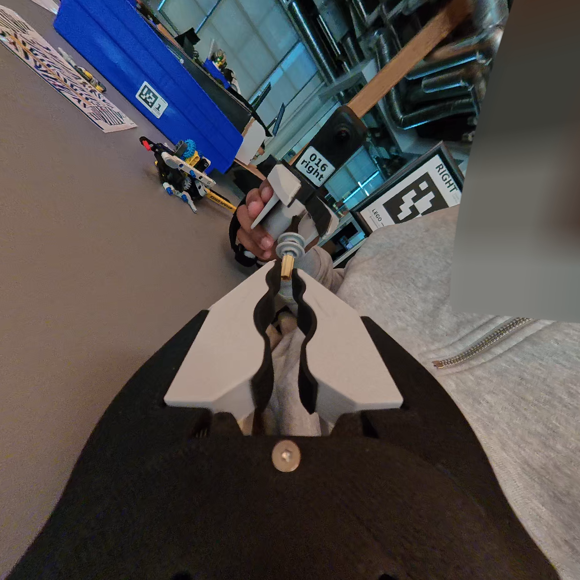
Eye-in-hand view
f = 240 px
distance from camera to the point at (441, 34) in cm?
223.3 centimetres.

Please compare the point at (372, 482) and the point at (60, 407) and say which is nearer to the camera.
The point at (372, 482).

Which is the more faraway one, the point at (324, 522) or the point at (440, 91)?
The point at (440, 91).

I'd like the distance from the camera to the point at (549, 326). (in cm)
16.9 centimetres.

The point at (91, 57) from the point at (549, 326), distance in cm?
63.9 centimetres.

